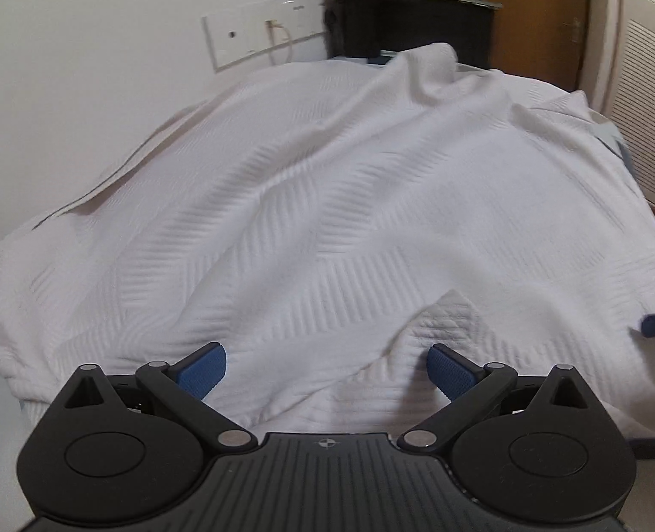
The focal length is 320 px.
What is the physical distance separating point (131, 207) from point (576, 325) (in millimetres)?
355

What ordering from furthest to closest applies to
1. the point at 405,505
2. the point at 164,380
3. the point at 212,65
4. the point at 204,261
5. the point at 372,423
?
the point at 212,65 > the point at 204,261 > the point at 372,423 > the point at 164,380 > the point at 405,505

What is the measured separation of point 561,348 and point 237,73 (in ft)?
1.678

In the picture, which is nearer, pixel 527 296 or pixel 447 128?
pixel 527 296

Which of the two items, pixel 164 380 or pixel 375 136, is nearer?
pixel 164 380

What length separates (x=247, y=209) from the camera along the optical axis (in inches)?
8.29

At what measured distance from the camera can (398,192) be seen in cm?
21.6

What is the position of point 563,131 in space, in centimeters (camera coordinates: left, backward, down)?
(-27.9, -27.5, -16.0)

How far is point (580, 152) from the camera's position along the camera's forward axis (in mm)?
262

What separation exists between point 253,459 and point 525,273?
181 millimetres

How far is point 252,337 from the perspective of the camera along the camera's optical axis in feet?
0.497

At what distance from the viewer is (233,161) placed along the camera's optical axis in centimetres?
22.3

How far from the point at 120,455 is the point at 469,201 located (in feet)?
0.789

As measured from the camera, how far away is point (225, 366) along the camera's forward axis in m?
0.135

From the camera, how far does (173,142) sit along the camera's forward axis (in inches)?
13.22

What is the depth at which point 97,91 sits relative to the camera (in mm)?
252

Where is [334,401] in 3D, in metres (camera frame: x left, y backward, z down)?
(-0.003, -0.127, 0.057)
